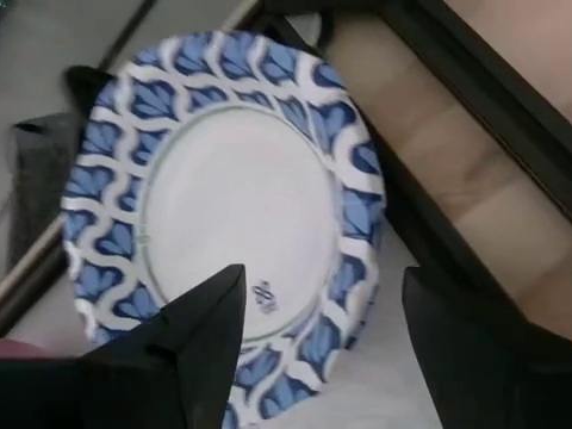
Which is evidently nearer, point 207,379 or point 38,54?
point 207,379

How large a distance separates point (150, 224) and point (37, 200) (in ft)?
2.559

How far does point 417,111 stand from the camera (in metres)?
0.183

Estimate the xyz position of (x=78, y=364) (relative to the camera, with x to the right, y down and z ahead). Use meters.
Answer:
(-0.020, 0.014, 0.036)

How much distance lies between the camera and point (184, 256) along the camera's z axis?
0.757 feet

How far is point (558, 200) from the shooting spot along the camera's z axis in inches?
5.70

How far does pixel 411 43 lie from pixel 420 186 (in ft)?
0.216

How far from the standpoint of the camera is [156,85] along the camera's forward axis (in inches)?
8.10

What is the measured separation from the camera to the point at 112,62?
72.47 inches

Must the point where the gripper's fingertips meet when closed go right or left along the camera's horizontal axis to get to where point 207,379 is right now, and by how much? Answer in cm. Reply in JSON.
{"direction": "left", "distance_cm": 2.6}

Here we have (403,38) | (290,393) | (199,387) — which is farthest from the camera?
(403,38)

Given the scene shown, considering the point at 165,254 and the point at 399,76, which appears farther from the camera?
the point at 165,254

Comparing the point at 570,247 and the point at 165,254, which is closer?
the point at 570,247

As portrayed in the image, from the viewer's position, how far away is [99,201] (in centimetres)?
22.7

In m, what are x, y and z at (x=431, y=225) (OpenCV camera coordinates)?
(0.061, 0.005, 0.160)

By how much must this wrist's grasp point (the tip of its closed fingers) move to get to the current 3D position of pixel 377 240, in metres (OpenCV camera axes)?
(0.021, -0.011, 0.030)

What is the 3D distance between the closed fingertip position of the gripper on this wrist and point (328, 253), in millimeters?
79

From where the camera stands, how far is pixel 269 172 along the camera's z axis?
0.209 meters

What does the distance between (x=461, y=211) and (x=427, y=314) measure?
9.4cm

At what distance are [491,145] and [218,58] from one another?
0.130 m

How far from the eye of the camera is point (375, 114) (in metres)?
0.193

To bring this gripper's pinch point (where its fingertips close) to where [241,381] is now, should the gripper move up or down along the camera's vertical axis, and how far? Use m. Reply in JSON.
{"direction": "down", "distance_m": 0.055}

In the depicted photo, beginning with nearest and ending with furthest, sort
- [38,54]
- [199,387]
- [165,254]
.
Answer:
[199,387], [165,254], [38,54]

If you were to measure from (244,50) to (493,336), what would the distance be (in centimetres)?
15.7

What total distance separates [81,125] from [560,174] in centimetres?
25.0

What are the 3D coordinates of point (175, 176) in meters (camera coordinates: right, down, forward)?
(-0.066, -0.022, 0.234)

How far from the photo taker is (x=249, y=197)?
21.5 centimetres
